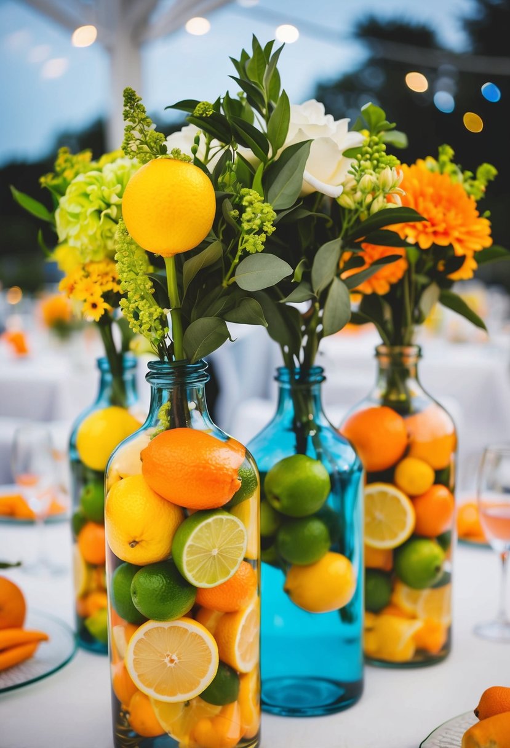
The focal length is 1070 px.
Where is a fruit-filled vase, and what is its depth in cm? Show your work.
Location: (308, 555)
Edge pixels: (302, 370), (314, 713)
Size in the image = sqrt((314 - 302)**2 + (713 - 370)**2) = 343 px
Real size ~ 28.2 cm
Distance = focal length * real size / size in the image = 1070 * 28.2 / 343 = 88.0 cm
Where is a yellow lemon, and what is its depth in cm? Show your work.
Location: (168, 206)
Edge pixels: (159, 253), (178, 161)
Size in the image = sqrt((178 - 159)**2 + (253 - 161)**2) = 94 px
Real size ~ 6.6 cm
Distance = focal length * real size / size in the image = 1070 * 6.6 / 94 = 75.1 cm
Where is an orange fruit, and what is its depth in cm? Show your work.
Location: (193, 467)
Edge pixels: (141, 457), (238, 475)
Size in the image = sqrt((238 - 141)**2 + (475 - 457)**2) = 99 px
Real size ~ 6.9 cm
Distance = focal length * real size / size in the image = 1070 * 6.9 / 99 = 74.6 cm
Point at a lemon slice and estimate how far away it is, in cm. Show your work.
Location: (172, 659)
Edge pixels: (125, 659), (218, 659)
Size in the image = 218 - 125 = 93 px
Real size ~ 6.5 cm
Distance = focal length * real size / size in the image = 1070 * 6.5 / 93 = 74.8 cm
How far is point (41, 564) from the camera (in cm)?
118.1
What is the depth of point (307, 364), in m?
0.892
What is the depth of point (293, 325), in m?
0.874
